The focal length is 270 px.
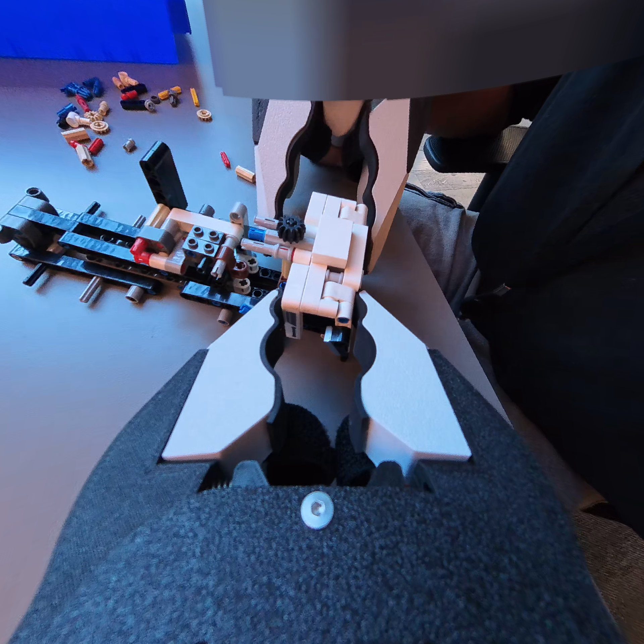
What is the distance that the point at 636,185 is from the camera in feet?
0.56

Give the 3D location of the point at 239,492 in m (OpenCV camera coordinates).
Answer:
(-0.016, 0.033, 0.052)

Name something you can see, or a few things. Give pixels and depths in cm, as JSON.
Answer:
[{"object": "white cab block", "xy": [321, 269], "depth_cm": 12.3}, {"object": "black gear", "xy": [291, 228], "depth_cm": 12.0}, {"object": "long black Lego chassis", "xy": [104, 240], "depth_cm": 16.5}]

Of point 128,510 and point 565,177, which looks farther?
point 565,177

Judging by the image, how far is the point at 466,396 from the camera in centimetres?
7.7

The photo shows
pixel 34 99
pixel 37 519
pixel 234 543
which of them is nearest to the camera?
pixel 234 543

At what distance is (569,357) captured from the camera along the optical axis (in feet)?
0.69

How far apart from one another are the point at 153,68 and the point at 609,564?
1.52m

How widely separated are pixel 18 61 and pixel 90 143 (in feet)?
0.44

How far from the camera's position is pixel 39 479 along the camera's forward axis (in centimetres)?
12.4

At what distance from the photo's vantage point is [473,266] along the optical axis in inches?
13.97

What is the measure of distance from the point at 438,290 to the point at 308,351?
4.55 inches

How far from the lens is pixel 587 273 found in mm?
198

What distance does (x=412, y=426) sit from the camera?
69 mm

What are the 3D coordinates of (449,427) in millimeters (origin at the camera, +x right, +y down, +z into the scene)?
(32, 27, 69)

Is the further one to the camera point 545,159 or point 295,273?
point 545,159

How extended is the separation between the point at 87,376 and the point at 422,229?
0.38m

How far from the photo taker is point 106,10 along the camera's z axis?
0.24 meters
